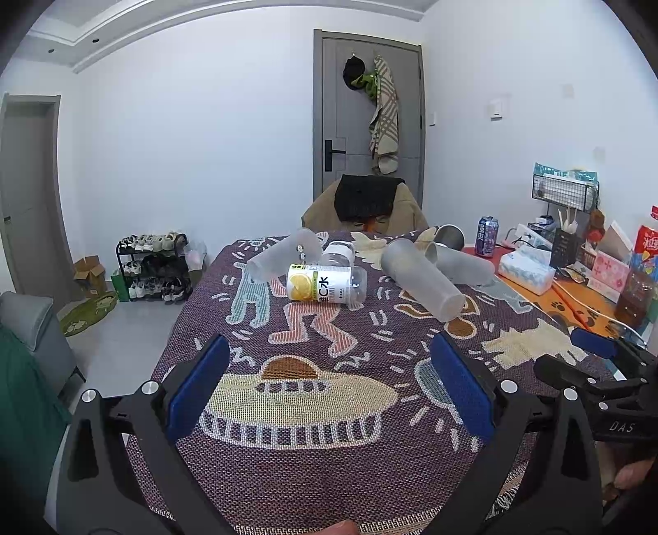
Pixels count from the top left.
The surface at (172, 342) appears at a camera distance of 0.3 m.
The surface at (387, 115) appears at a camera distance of 1.5 m.
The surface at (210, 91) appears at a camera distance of 1.4 m.
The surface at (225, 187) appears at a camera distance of 1.7 m.
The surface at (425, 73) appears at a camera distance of 1.5 m.
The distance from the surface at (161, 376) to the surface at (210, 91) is 2.0 m.
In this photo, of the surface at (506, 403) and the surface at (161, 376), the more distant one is the surface at (161, 376).
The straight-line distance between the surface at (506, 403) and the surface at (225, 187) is 2.0 m.
